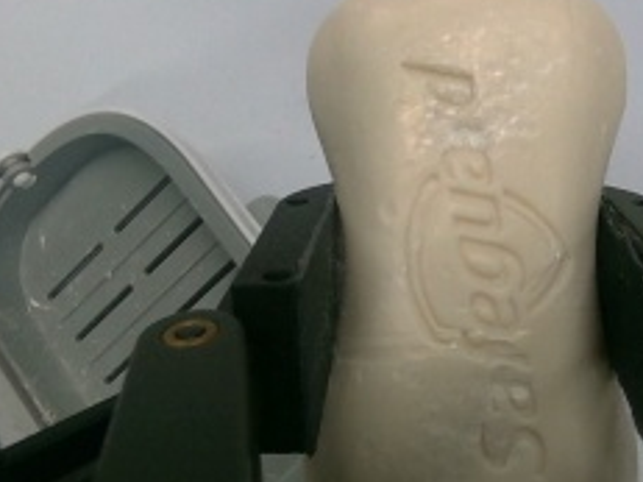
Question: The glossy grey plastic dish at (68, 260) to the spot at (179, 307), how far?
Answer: Just about 4 cm.

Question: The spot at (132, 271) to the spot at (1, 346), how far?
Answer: Just about 4 cm.

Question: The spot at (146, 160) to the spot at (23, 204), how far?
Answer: Just about 4 cm.

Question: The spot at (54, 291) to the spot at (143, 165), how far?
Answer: Just about 5 cm.

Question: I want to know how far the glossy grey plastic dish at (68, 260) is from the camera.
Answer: Looks like 20 cm.

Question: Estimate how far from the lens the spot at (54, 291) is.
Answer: Somewhere near 20 cm.

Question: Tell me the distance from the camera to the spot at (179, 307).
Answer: That's 18 cm.

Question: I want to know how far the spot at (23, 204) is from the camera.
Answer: Maybe 19 cm.

